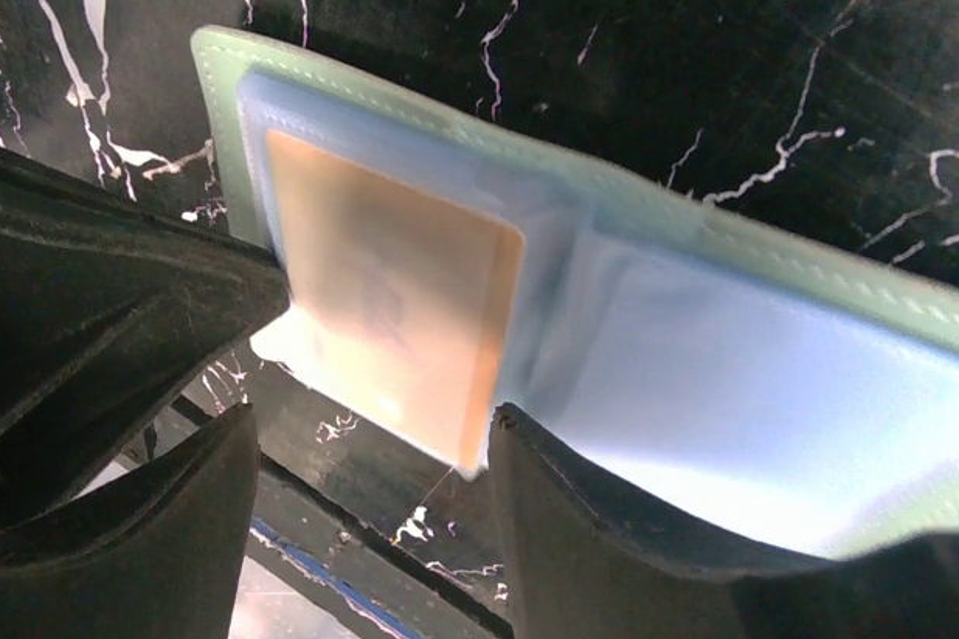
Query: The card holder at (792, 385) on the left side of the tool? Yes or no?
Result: no
